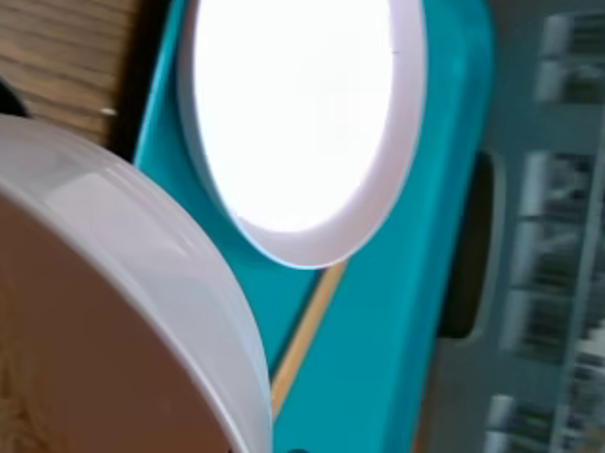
The camera sees the spot at (582, 276) at a depth of 17.9 inches.
Relative to the camera, the spot at (556, 27) sits at a depth of 17.8 inches.
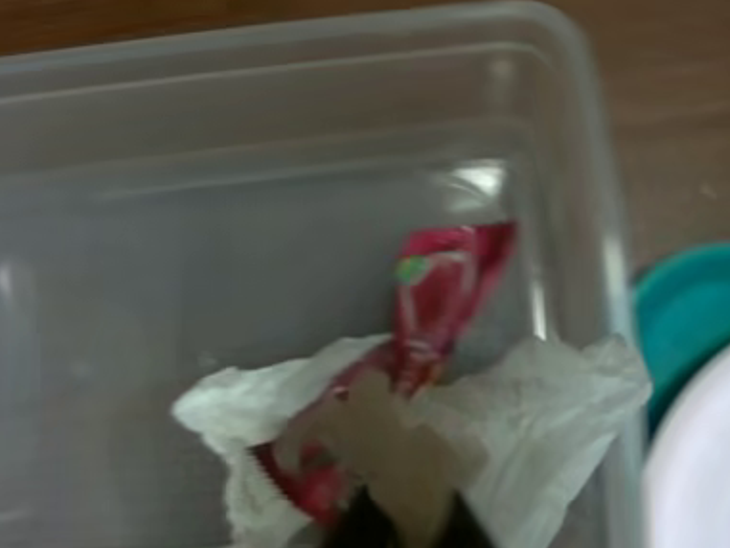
The camera sees the spot at (54, 502) at a depth of 11.3 inches.
Relative to the camera, the spot at (495, 104) sits at a depth of 9.2 inches.
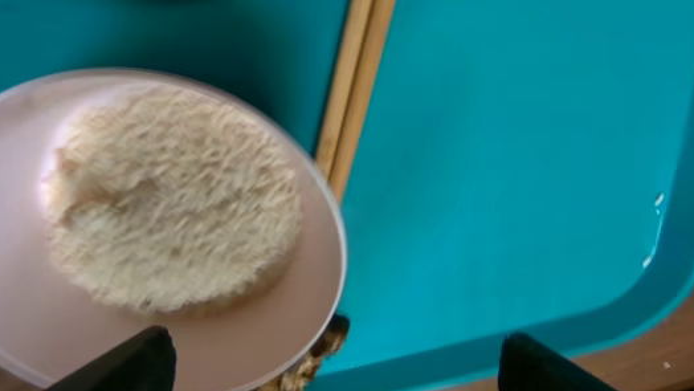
The camera sees the spot at (648, 31) at a depth of 6.7 inches.
Relative to the camera, the spot at (130, 184) sits at a depth of 5.9 inches.
